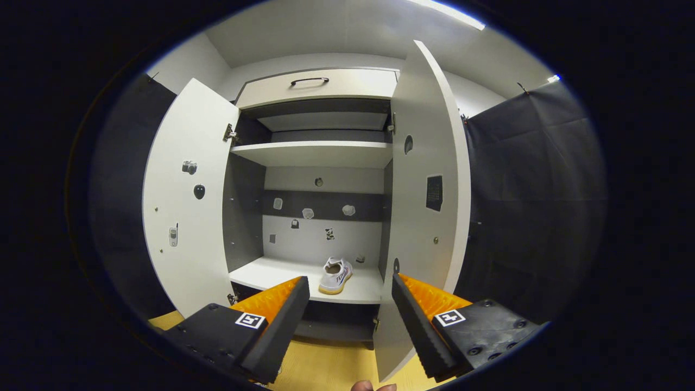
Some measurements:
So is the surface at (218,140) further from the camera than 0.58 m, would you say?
no
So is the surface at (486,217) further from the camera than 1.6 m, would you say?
no
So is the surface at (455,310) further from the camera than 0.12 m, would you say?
no
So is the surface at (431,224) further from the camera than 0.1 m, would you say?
yes
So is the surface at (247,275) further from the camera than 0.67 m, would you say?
no
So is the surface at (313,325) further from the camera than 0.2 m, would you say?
yes
